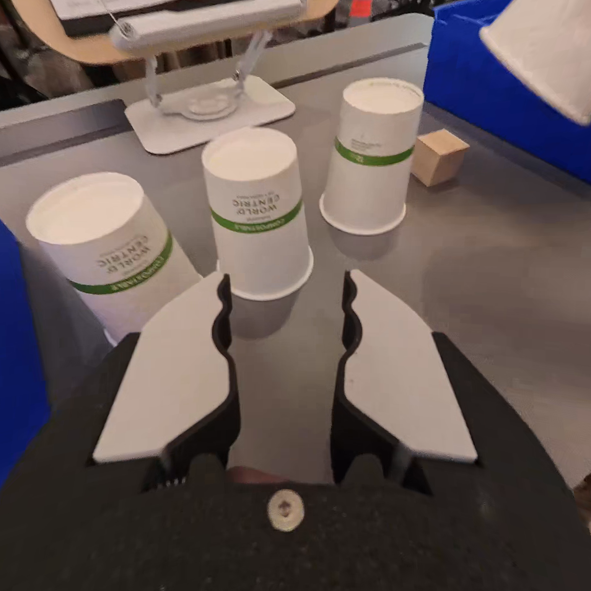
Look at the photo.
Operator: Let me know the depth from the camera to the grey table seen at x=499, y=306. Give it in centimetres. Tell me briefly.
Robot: Around 25.6 cm.
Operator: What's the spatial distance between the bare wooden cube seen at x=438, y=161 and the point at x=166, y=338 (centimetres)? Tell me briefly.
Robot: Roughly 33.6 cm.
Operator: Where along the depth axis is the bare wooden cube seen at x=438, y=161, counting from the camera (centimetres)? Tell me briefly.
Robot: Its depth is about 32.3 cm.
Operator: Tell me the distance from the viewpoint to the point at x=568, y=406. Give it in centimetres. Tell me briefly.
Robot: The depth is 21.0 cm.
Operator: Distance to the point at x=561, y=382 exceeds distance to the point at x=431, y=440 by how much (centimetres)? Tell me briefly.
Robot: 15.5 cm more distance.
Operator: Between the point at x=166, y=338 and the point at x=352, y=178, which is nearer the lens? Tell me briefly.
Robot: Should be the point at x=166, y=338.
